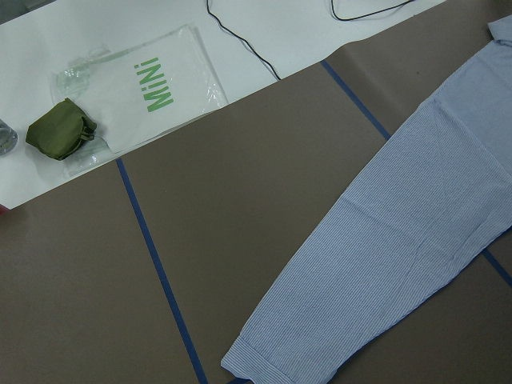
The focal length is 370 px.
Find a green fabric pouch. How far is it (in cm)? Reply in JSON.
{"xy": [61, 128], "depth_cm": 75.7}
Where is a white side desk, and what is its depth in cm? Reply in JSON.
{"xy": [279, 31], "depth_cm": 87.1}
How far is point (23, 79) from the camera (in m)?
0.899
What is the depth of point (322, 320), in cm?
47.9
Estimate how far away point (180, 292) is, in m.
0.517
